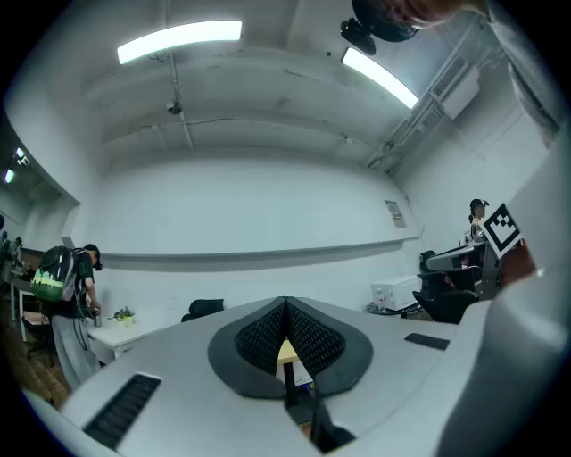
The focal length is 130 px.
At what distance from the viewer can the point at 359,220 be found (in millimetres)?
1762

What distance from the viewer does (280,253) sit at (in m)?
1.470

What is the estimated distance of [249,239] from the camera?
50.93 inches

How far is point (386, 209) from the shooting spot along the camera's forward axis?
2065 mm

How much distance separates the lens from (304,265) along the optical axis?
4.839 ft

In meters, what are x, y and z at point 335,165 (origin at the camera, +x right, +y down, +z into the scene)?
(0.895, -1.155, 2.222)

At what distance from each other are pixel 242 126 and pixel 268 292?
7.199 ft

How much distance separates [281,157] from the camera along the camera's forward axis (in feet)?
6.436

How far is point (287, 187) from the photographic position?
170.1 cm

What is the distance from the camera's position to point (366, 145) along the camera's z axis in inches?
80.97

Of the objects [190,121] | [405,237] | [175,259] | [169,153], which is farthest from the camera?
[405,237]

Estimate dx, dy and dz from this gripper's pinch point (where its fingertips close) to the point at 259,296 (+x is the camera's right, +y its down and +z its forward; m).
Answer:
(-0.275, 0.612, 1.127)

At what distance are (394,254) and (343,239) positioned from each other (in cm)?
120.1

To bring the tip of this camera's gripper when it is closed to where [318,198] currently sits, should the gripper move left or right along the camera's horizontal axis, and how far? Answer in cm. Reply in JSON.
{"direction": "right", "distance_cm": 42.7}

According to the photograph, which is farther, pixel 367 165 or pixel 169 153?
pixel 367 165

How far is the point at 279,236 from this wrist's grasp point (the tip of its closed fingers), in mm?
1276

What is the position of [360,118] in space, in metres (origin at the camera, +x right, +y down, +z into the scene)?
(1.252, -1.871, 1.713)

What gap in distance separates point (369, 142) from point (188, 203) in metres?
3.219

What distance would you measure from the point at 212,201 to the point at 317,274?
1.433m

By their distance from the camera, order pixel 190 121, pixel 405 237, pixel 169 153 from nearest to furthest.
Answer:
1. pixel 190 121
2. pixel 169 153
3. pixel 405 237

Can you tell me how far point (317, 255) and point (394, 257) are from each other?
1455mm

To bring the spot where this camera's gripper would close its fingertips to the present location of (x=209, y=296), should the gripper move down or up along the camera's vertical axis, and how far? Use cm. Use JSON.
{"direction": "down", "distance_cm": 59.9}

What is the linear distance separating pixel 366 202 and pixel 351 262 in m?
1.049

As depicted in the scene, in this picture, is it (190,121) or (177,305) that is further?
(190,121)

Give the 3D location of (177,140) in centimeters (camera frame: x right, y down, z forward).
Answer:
(-169.1, -138.1, 152.5)

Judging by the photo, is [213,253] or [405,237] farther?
[405,237]

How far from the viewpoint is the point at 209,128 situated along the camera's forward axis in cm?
153.2
